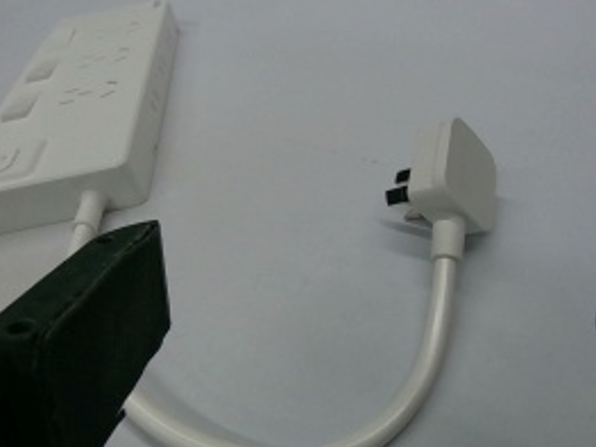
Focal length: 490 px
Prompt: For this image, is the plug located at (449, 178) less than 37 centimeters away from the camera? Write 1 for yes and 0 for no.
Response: 1

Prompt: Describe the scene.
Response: A white power strip lies at the upper left on a plain, pale surface. Its thick white cord curves around toward a white plug with dark-tipped prongs on the right. A dark gripper finger reaches in from the lower left, partly covering the cord.

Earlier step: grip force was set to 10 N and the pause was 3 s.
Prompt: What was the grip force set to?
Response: The grip force was set to 10 N.

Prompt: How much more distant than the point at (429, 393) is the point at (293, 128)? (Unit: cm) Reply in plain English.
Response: In this image, the point at (293, 128) is behind the point at (429, 393) by roughly 11.7 centimeters.

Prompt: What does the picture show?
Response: A dark gripper finger is near a white power strip whose corded plug rests on a pale surface.

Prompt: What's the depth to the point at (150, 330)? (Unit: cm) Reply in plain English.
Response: From where the picture was taken, the point at (150, 330) is about 8.7 centimeters away.

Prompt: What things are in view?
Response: Power strip, plug, cord, dark gripper finger

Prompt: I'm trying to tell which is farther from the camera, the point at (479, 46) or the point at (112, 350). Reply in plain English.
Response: Depth comparison of the point at (479, 46) and the point at (112, 350): the farther is the point at (479, 46).

